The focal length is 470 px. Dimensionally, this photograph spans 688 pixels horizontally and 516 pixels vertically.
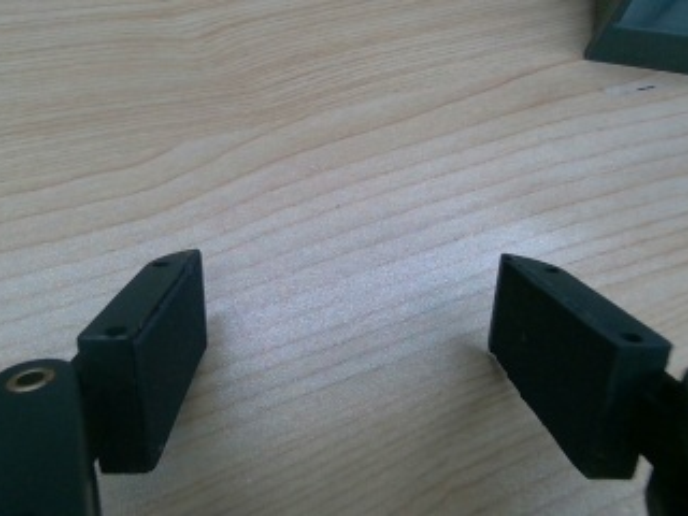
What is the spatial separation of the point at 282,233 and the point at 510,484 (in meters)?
0.078

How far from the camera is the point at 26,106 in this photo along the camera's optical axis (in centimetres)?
13.6

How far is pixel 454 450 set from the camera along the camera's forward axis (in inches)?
4.01

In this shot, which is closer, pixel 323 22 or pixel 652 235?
pixel 652 235

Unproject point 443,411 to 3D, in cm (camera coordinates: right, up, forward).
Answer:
(2.2, -3.4, 10.6)

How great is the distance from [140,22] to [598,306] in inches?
6.62

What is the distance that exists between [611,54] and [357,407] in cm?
15.1

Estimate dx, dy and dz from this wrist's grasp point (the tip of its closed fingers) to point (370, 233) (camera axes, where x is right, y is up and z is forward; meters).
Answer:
(0.007, 0.014, 0.012)

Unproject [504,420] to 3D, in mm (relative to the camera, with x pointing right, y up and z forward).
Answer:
(35, -36, 106)

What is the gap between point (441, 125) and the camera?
0.486 ft

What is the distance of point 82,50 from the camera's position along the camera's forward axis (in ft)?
0.494

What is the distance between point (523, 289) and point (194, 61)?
0.129m

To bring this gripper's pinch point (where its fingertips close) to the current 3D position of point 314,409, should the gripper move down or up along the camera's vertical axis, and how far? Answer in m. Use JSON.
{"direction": "down", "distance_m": 0.026}

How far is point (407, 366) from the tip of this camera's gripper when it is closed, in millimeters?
23

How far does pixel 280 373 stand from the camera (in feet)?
0.348

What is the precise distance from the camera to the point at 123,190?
0.125m

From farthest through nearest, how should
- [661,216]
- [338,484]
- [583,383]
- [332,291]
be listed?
[661,216] > [332,291] > [338,484] > [583,383]

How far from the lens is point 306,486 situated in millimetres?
95

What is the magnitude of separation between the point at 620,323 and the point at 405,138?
0.092 metres

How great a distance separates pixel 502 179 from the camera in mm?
140

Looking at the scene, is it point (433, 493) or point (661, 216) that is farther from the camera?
point (661, 216)

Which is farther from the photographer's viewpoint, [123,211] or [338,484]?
[123,211]

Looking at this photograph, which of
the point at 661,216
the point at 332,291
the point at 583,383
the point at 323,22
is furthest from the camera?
the point at 323,22

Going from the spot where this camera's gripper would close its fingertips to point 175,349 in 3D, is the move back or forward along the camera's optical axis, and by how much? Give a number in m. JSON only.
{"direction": "back", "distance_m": 0.040}

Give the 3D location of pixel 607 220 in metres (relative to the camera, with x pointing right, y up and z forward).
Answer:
(0.073, 0.010, 0.136)

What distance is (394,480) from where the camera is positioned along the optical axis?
3.85 inches

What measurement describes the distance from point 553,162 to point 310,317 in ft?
0.291
